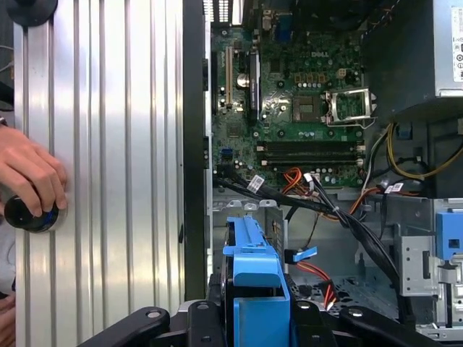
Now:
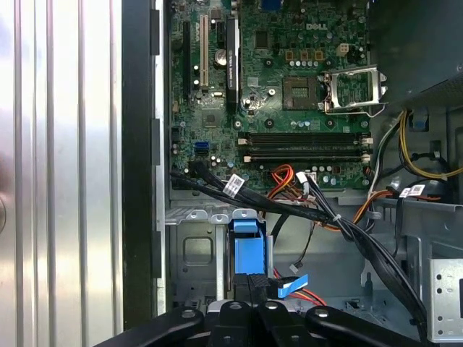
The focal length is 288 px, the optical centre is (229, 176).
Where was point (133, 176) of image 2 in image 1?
[191, 177]
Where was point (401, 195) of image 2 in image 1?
[386, 191]
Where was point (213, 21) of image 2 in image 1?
[235, 51]
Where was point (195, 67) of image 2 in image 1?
[222, 88]
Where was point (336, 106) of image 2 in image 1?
[335, 120]
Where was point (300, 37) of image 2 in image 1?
[306, 63]
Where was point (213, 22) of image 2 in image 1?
[236, 51]
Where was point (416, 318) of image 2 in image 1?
[394, 282]
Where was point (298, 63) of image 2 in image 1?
[305, 84]
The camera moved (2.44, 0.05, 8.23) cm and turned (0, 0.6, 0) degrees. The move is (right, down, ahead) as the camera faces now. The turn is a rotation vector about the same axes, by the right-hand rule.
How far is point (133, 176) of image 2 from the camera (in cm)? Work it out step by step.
Match in image 1: (191, 177)
Lens distortion: small
With the camera's turn undone = (191, 177) rotated by (0, -0.6, 0) degrees = (188, 177)
Parallax in x = 188 - 133 = 55 px
Pixels from centre = 188 - 229 = -41 px
Depth = (focal length * move right - pixels from centre * move ahead) / parallax = (288 * 2.44 - (-41) * 8.23) / 55 = (702.72 - (-337.43)) / 55 = 1040.15 / 55 = 18.9 cm
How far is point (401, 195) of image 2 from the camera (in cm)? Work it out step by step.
Match in image 1: (386, 191)
Lens distortion: small
With the camera's turn undone = (386, 191) rotated by (0, -0.6, 0) degrees = (382, 191)
Parallax in x = 382 - 401 = -19 px
Pixels from centre = 382 - 229 = 153 px
Depth = (focal length * move right - pixels from centre * move ahead) / parallax = (288 * 2.44 - 153 * 8.23) / (-19) = (702.72 - 1259.19) / (-19) = -556.47 / (-19) = 29.3 cm
